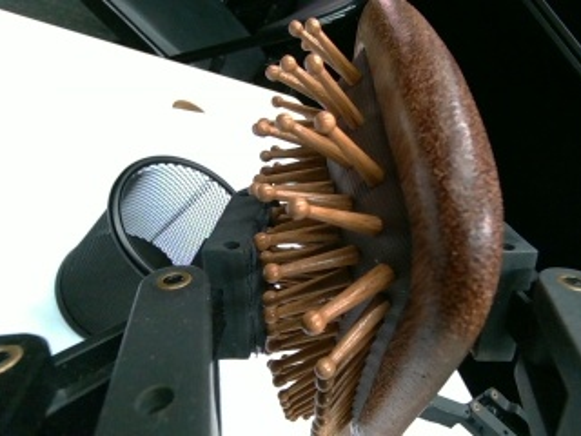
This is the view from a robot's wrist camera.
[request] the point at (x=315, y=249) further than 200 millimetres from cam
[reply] no
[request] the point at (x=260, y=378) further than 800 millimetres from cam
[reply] no
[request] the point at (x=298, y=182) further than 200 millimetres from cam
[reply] no
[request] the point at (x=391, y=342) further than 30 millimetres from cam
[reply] yes
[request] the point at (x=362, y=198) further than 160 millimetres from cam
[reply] no
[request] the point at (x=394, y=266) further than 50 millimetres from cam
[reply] yes
